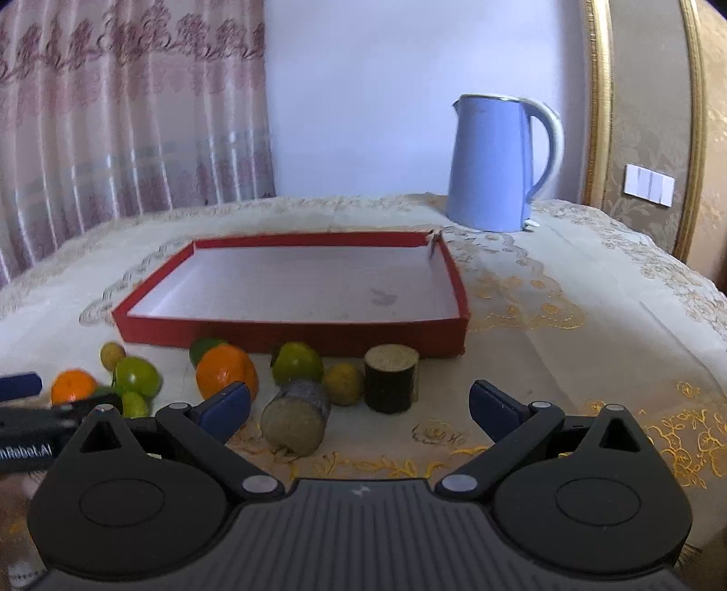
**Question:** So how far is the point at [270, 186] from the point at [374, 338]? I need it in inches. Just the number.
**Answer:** 53.7

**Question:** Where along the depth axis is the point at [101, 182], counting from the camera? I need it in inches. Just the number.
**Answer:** 30.3

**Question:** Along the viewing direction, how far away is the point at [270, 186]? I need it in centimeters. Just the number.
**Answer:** 142.5

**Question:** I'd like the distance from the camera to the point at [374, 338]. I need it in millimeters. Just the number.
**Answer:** 243

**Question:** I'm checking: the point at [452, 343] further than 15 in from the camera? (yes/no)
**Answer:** No

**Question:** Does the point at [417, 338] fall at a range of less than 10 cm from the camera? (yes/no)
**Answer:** No

